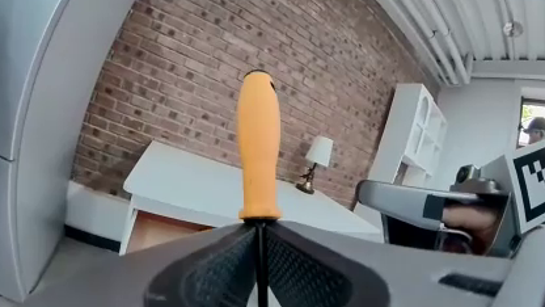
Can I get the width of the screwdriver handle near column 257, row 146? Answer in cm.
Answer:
The width of the screwdriver handle near column 257, row 146 is 2.4cm.
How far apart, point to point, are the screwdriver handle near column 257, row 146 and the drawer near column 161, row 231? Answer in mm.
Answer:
The vector from the screwdriver handle near column 257, row 146 to the drawer near column 161, row 231 has a length of 757mm.
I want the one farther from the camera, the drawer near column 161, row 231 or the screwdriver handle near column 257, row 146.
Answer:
Comparing how far the drawer near column 161, row 231 and the screwdriver handle near column 257, row 146 are from the camera, the farther is the drawer.
